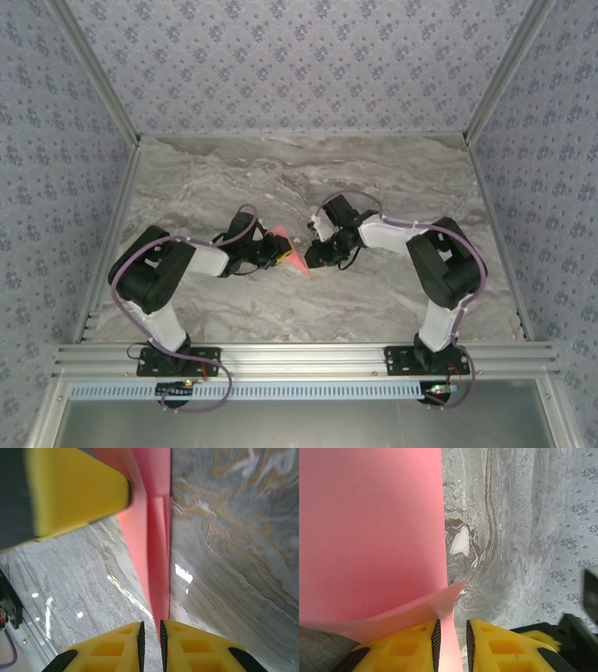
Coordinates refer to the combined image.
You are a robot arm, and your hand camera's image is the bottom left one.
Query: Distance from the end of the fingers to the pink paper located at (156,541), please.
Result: About 4.7cm
